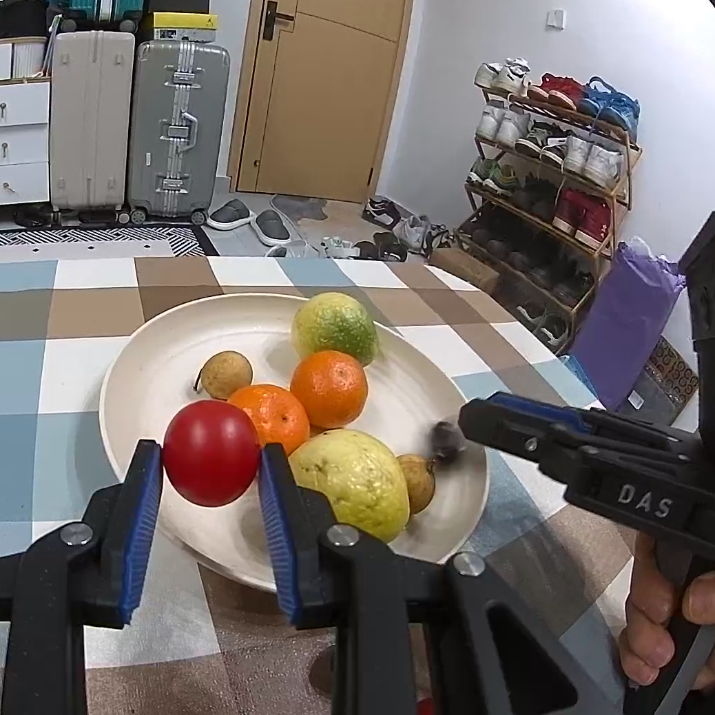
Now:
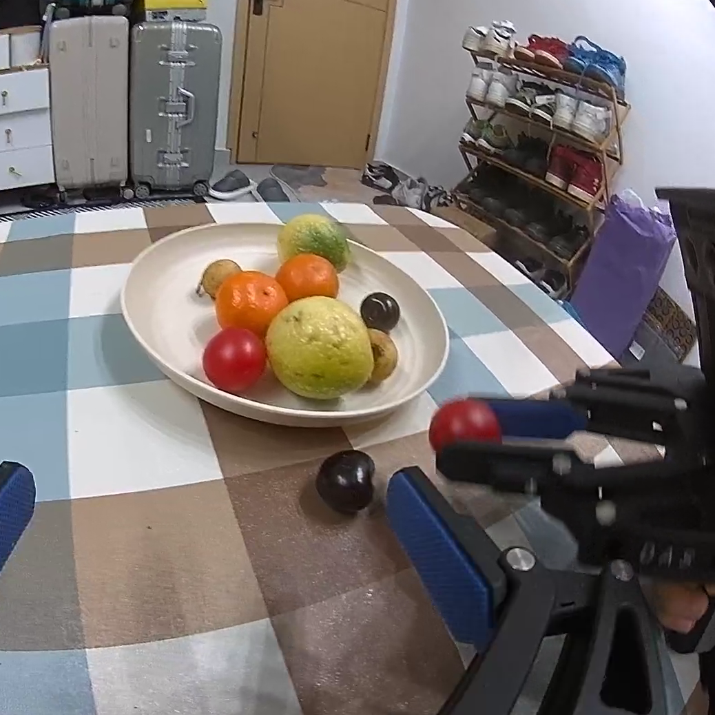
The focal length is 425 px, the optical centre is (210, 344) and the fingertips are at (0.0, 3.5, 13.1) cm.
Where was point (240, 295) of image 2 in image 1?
[252, 421]
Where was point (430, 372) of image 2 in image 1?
[469, 512]
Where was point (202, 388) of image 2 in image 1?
[202, 553]
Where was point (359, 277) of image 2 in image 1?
[385, 368]
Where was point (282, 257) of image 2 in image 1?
[300, 349]
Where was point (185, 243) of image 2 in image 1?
[183, 321]
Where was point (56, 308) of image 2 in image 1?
[23, 395]
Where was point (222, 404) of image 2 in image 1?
[225, 573]
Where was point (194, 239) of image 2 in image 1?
[194, 315]
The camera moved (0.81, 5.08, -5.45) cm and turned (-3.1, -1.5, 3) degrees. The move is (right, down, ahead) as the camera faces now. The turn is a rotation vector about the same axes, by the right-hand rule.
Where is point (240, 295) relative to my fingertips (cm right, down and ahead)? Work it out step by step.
Match in image 1: (252, 421)
Lens distortion: small
Corrected for the turn = (252, 421) rotated by (3.1, 1.5, -3) degrees = (266, 395)
Disparity in y = 395 - 295 = 100 px
Pixels from centre = 395 - 344 = 51 px
Depth = (focal length * move down - pixels from centre * move ahead) / disparity = (425 * 5.08 - 51 * (-5.45)) / 100 = (2159 - (-277.95)) / 100 = 2436.95 / 100 = 24.4 cm
Right of the camera = (x - centre x) * depth / focal length = (240 - 210) * 24.4 / 425 = 1.7 cm
Down from the camera = (y - centre y) * depth / focal length = (295 - 344) * 24.4 / 425 = -2.8 cm
From the fingertips = (right, down, depth) - fingertips = (1.7, -2.8, 24.4) - (0.0, 3.5, 13.1) = (1.7, -6.3, 11.3) cm
Would the fingertips close on that exact spot? no
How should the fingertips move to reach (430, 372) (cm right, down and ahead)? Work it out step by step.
Match in image 1: (469, 512)
Lens distortion: too large to triangulate
Depth by eye: about 22.6 cm
Right of the camera: about 13.0 cm
Down from the camera: about 1.7 cm
From the fingertips = (right, down, depth) - fingertips = (13.0, 1.7, 22.6) - (0.0, 3.5, 13.1) = (13.0, -1.8, 9.5) cm
Would the fingertips close on that exact spot? no
